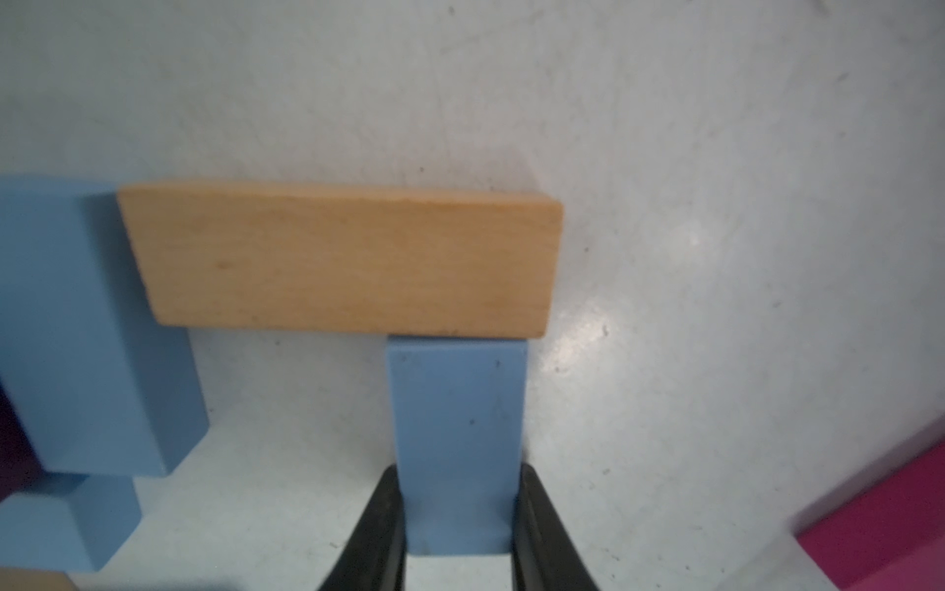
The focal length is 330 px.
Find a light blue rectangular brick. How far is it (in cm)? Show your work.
Pixel: (457, 380)
Edges: (395, 445), (521, 448)
Size in the image = sqrt((521 - 395)**2 + (448 - 445)**2) = 126 px
Actual size ~ 2.8 cm
Distance = focal length * actual size / size in the image = 330 * 2.8 / 126 = 7.3 cm
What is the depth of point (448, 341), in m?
0.07
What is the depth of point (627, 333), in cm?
8.2
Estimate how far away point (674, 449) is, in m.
0.10
